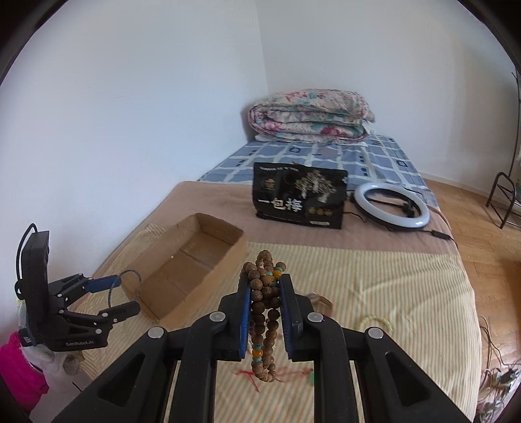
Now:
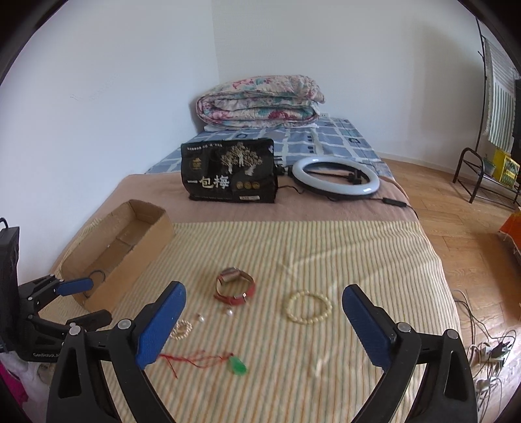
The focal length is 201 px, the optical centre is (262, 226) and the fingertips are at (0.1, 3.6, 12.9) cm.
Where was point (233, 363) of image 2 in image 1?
[312, 377]
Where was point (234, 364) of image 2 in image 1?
[313, 378]
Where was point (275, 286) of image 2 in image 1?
[349, 311]
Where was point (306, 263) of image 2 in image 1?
[373, 290]
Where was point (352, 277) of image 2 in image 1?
[407, 305]
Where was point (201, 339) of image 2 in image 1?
[284, 357]
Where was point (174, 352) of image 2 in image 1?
[256, 368]
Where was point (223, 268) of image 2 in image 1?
[302, 291]
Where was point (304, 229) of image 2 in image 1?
[370, 258]
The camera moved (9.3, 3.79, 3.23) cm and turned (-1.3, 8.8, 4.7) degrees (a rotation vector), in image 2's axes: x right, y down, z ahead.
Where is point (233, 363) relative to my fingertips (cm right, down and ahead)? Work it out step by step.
Same point in image 1: (312, 377)
Lens distortion: too large to triangulate
Depth ≈ 20.9 cm
Right of the camera ≈ -3.6 cm
Down from the camera ≈ 17.4 cm
Offset = (right, down, depth) − fingertips = (-3.6, 17.4, 20.9) − (0.1, 3.6, 12.9) = (-3.7, 13.8, 8.0) cm
Between the fingers? no
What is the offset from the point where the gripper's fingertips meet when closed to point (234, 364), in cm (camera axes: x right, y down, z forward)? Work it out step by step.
Same point in image 1: (313, 378)
Lens distortion: too large to triangulate
Depth ≈ 20.8 cm
Right of the camera ≈ -3.4 cm
Down from the camera ≈ 17.5 cm
Offset = (right, down, depth) − fingertips = (-3.4, 17.5, 20.8) − (0.1, 3.6, 12.9) = (-3.5, 13.9, 7.9) cm
Between the fingers? no
